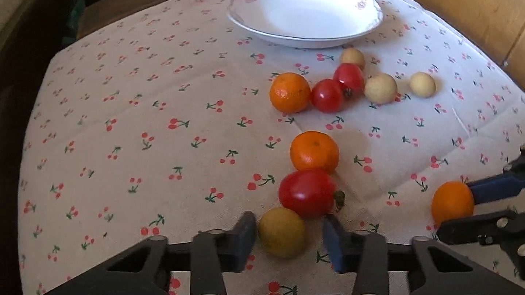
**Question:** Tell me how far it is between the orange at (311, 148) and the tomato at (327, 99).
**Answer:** roughly 5.7 cm

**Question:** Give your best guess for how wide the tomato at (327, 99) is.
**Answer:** Roughly 2.7 cm.

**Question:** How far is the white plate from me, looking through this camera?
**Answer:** Its depth is about 32.5 cm.

